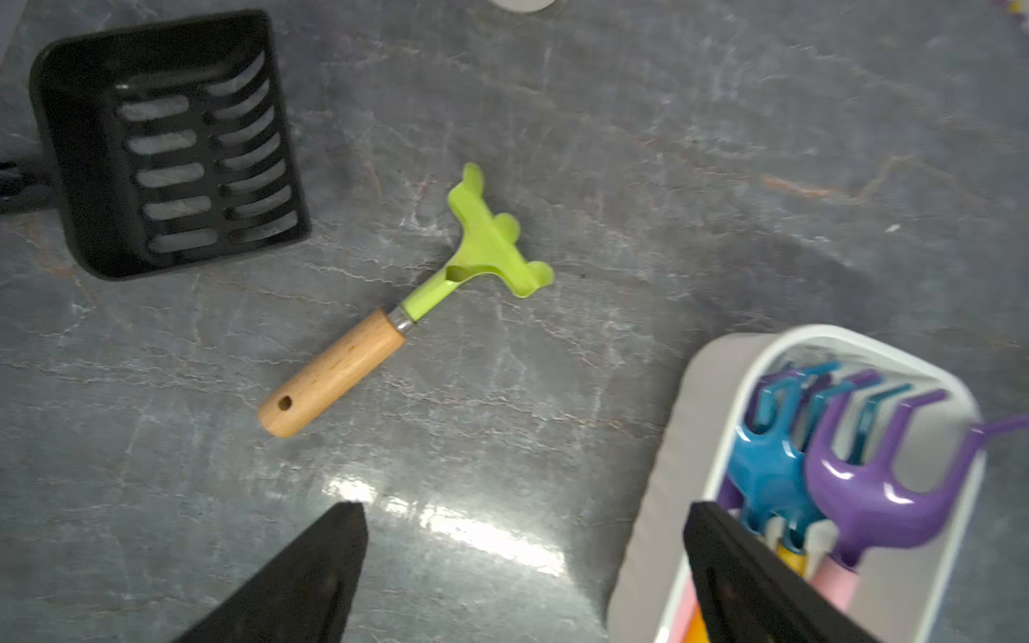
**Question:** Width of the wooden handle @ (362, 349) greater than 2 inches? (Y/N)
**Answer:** N

